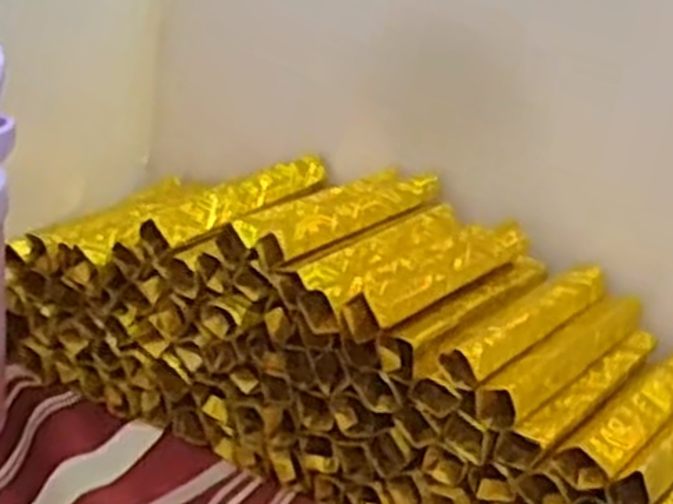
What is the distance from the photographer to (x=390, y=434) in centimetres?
50.2

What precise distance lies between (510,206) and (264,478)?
8.79 inches

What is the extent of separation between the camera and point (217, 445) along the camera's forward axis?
571 mm

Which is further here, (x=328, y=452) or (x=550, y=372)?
(x=328, y=452)

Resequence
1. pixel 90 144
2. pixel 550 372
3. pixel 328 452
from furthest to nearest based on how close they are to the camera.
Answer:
pixel 90 144
pixel 328 452
pixel 550 372

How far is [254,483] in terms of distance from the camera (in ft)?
1.808

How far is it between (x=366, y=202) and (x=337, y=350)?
0.095m

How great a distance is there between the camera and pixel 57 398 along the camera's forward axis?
0.611 meters

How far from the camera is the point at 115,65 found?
68.2cm

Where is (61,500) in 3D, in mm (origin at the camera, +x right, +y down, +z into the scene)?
(-133, 122, 525)

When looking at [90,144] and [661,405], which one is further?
[90,144]

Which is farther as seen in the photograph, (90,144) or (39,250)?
(90,144)

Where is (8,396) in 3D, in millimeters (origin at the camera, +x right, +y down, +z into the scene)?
(-184, 82, 609)

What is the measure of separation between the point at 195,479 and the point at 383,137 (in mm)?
235

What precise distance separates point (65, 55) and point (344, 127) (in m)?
0.180

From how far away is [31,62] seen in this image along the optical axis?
2.106 ft

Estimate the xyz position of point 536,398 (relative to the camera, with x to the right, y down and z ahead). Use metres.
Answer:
(0.093, 0.067, 0.461)

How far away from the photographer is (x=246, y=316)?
531 millimetres

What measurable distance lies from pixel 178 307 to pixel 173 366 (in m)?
0.034

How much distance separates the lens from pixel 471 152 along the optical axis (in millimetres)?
631

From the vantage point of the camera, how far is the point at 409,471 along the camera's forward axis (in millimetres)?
498

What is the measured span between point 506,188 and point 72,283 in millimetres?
265

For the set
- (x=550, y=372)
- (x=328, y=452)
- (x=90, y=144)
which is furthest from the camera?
(x=90, y=144)
